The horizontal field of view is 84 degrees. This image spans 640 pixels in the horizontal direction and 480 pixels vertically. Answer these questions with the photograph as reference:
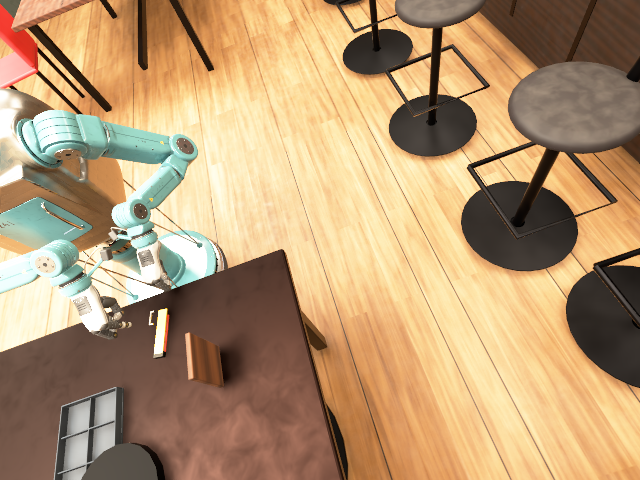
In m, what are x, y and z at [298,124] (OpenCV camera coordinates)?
(-0.139, -0.746, 2.291)

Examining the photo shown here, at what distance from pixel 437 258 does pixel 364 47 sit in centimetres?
166.0

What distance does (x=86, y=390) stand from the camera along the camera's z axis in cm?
91.1

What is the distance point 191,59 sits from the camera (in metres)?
2.95

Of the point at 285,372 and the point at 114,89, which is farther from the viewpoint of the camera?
the point at 114,89

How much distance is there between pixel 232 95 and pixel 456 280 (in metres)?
2.02

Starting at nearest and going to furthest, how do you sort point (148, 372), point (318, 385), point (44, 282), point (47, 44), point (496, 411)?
point (318, 385) → point (148, 372) → point (496, 411) → point (44, 282) → point (47, 44)

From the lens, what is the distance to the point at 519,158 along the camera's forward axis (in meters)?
1.81

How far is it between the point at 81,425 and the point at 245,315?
1.536 ft

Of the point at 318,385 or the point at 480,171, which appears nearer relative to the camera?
the point at 318,385

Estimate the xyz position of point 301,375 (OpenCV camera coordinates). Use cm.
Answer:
(-4.2, 31.0, 81.0)

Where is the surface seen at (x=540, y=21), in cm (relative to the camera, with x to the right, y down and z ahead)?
(119.1, -118.0, 191.6)

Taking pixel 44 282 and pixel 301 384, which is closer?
pixel 301 384

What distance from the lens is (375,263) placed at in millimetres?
1708

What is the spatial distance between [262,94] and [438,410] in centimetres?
222.2

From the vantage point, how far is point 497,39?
226.1cm

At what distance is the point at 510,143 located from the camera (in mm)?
1866

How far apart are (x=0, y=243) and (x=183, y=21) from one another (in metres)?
2.09

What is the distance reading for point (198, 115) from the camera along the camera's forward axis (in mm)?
2567

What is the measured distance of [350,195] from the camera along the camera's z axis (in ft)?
6.34

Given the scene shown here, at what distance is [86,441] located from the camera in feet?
2.76

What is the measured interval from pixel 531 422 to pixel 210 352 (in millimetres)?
1180

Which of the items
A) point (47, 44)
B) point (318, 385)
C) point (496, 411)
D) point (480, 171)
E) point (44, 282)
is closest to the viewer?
point (318, 385)
